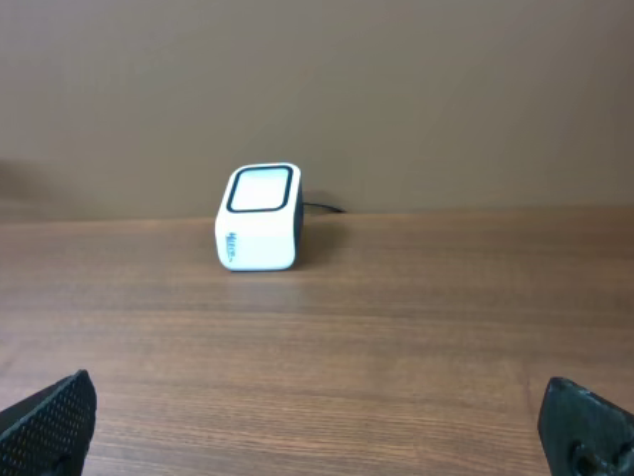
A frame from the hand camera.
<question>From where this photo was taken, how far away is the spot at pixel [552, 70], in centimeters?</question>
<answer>About 51.8 cm</answer>
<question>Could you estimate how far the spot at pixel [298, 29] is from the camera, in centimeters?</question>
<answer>About 54.4 cm</answer>
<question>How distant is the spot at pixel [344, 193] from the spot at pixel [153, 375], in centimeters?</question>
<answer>About 34.8 cm</answer>
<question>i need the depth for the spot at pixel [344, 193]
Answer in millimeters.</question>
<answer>About 633 mm</answer>
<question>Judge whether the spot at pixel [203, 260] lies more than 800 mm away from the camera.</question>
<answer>Nope</answer>
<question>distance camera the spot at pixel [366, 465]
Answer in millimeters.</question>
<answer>About 291 mm</answer>
